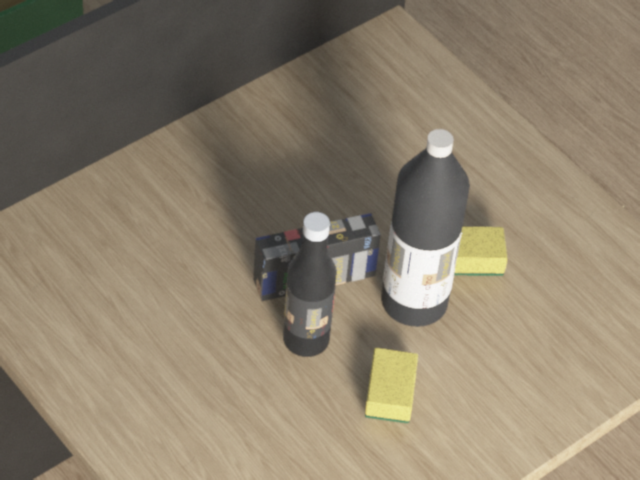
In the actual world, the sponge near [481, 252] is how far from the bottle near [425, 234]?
0.20 m.
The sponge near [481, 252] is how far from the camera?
2.47 m.
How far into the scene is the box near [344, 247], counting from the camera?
2.41 m.
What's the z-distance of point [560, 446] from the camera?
2.33 m.
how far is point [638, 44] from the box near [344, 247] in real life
1.52 m.
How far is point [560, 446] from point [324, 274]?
0.36 m.
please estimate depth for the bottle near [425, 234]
2.29 m.
